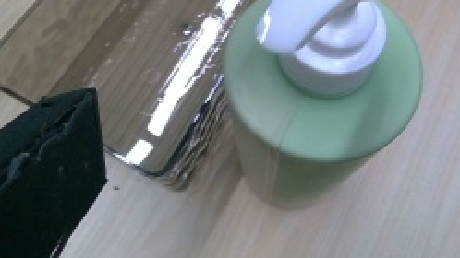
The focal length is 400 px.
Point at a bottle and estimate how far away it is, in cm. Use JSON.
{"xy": [322, 65], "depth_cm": 13.0}
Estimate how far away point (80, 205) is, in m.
0.080
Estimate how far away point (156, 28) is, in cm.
37.5
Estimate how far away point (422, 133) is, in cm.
33.3
